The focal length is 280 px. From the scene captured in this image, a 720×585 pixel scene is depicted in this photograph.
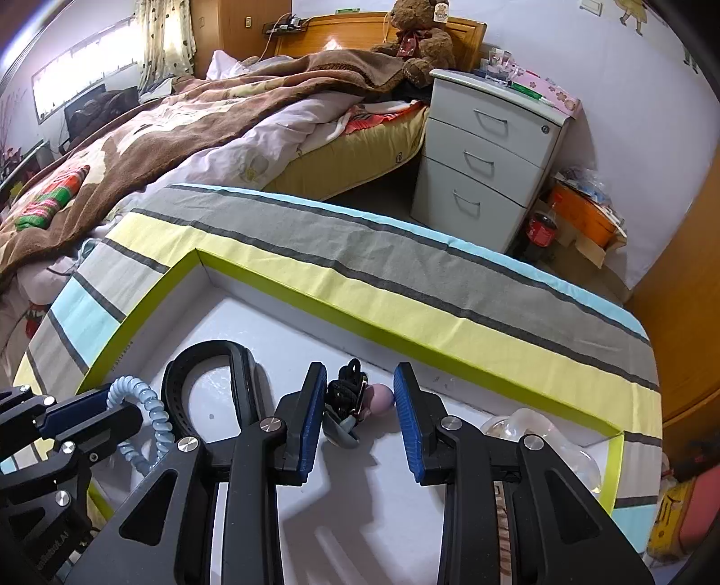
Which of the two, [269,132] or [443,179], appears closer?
[269,132]

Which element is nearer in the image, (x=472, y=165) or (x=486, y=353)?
(x=486, y=353)

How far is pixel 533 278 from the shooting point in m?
0.189

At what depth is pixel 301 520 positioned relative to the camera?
0.095 metres

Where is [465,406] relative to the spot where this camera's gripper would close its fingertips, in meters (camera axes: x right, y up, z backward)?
(0.055, -0.018, -0.001)

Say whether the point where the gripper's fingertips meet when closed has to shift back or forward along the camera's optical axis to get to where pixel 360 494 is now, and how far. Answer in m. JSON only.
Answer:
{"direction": "back", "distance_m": 0.024}

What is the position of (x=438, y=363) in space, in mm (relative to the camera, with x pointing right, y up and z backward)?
(36, -28, -120)

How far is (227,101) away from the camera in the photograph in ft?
2.383

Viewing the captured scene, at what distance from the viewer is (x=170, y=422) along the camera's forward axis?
102mm

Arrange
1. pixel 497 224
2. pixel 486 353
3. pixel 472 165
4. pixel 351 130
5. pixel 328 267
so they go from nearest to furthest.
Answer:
1. pixel 486 353
2. pixel 328 267
3. pixel 351 130
4. pixel 472 165
5. pixel 497 224

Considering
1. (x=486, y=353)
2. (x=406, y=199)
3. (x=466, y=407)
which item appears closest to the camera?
(x=466, y=407)

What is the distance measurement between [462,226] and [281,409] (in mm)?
938

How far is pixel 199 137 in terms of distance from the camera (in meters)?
0.490

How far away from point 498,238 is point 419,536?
2.957ft

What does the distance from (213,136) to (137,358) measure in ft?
1.948

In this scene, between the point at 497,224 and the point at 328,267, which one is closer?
the point at 328,267

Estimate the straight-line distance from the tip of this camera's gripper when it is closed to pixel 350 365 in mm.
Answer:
8

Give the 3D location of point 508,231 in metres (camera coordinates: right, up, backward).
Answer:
(0.479, 0.227, -0.770)

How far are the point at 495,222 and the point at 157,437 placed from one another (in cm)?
92.9

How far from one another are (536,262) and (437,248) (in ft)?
2.903

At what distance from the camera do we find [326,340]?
5.77 inches

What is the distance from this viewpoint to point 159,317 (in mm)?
136

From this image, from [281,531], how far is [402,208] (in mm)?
1086

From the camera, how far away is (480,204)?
78.4 cm

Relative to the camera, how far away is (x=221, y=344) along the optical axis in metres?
0.129

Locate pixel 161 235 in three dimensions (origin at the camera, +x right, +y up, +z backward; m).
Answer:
(-0.181, 0.062, -0.203)

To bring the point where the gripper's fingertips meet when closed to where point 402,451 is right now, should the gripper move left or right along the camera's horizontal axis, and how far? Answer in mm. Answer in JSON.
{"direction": "right", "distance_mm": 20}
